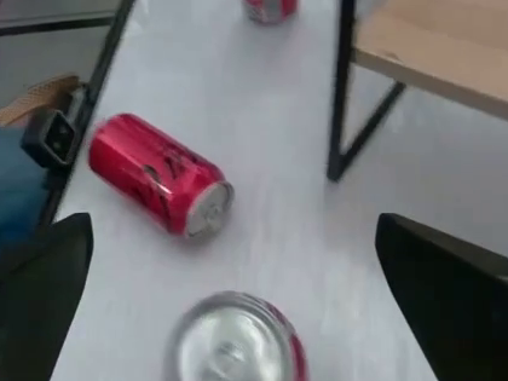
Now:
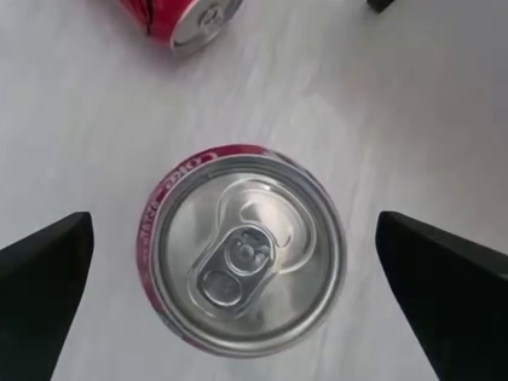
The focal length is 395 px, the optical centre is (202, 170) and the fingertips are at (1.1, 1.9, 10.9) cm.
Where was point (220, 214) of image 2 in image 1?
[209, 340]
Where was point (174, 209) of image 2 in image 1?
[180, 342]
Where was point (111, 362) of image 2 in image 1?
out of view
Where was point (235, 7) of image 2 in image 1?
[229, 203]
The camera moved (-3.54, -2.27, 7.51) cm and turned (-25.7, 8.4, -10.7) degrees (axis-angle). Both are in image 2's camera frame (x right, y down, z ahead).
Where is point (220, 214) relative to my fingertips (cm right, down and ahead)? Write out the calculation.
In image 1: (209, 340)
Lens distortion: small
With the camera's turn undone = (209, 340) rotated by (25.7, -8.4, 10.7) degrees = (138, 148)
Shift in x = 138 − 220 = -82 px
Pixels from centre = 138 − 202 = -64 px
Depth = (focal length × move right − pixels from centre × move ahead) ÷ shift = (395 × (-3.54) − (-64) × 7.51) ÷ (-82) = (-1398.3 − (-480.64)) ÷ (-82) = -917.66 ÷ (-82) = 11.2 cm
Right of the camera = (x − centre x) × depth ÷ focal length = (220 − 202) × 11.2 ÷ 395 = 0.5 cm
Down from the camera = (y − centre y) × depth ÷ focal length = (214 − 170) × 11.2 ÷ 395 = 1.2 cm
Offset = (right, down, depth) − fingertips = (0.5, 1.2, 11.2) − (1.1, 1.9, 10.9) = (-0.6, -0.7, 0.3) cm
Would closing now pinch that exact spot? yes
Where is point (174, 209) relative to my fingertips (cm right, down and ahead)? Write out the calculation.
In image 1: (180, 342)
Lens distortion: small
With the camera's turn undone = (180, 342) rotated by (25.7, -8.4, 10.7) degrees = (111, 145)
Shift in y = 145 − 209 = -64 px
Pixels from centre = 145 − 170 = -25 px
Depth = (focal length × move down − pixels from centre × move ahead) ÷ shift = (395 × (-2.27) − (-25) × 7.51) ÷ (-64) = (-896.65 − (-187.75)) ÷ (-64) = -708.9 ÷ (-64) = 11.1 cm
Right of the camera = (x − centre x) × depth ÷ focal length = (174 − 202) × 11.1 ÷ 395 = -0.8 cm
Down from the camera = (y − centre y) × depth ÷ focal length = (209 − 170) × 11.1 ÷ 395 = 1.1 cm
Offset = (right, down, depth) − fingertips = (-0.8, 1.1, 11.1) − (1.1, 1.9, 10.9) = (-1.9, -0.8, 0.2) cm
Would closing now pinch that exact spot? yes
